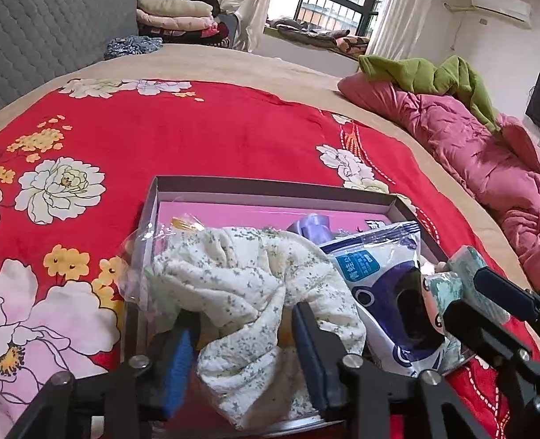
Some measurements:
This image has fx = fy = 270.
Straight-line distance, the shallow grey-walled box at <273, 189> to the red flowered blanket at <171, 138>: 17.2 cm.
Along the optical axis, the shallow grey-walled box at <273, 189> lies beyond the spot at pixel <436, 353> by 16.3 cm.
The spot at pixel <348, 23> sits 287.0 cm from the camera.
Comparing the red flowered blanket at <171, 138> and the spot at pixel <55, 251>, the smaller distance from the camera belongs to the spot at pixel <55, 251>.
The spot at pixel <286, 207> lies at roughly 30.0 cm from the camera.
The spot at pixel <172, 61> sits 84.3 cm from the camera.
